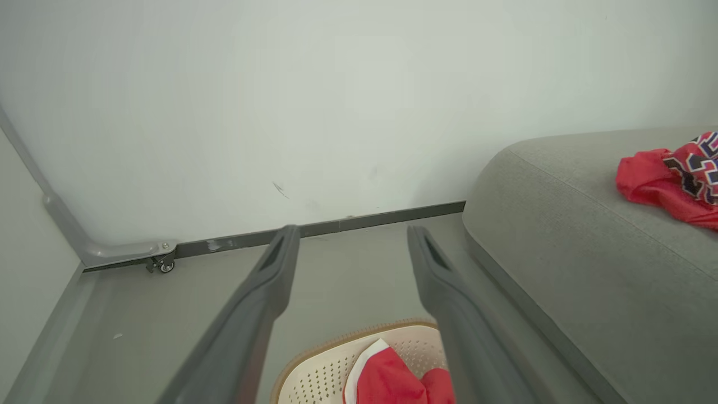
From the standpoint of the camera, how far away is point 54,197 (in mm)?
588

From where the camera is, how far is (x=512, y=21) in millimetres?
655

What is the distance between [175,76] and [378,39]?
44.9cm

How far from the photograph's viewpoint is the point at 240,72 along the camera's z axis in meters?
0.583

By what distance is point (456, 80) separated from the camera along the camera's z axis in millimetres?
716

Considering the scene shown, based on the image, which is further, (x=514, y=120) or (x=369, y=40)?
(x=514, y=120)

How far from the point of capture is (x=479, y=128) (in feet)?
2.704

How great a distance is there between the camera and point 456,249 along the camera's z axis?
0.861 m

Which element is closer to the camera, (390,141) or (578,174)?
(578,174)

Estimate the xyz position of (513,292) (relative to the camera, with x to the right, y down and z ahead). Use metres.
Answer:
(0.373, 0.190, 0.647)

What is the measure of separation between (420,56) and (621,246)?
0.566 meters

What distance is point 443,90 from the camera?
0.721 metres

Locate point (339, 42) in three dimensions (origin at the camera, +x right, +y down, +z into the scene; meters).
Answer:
(-0.043, -0.382, 0.600)

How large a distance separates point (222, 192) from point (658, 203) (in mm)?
892

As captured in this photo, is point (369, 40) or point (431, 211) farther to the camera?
point (431, 211)

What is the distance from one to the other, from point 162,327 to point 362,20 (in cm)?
82.8

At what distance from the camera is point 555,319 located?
522 millimetres
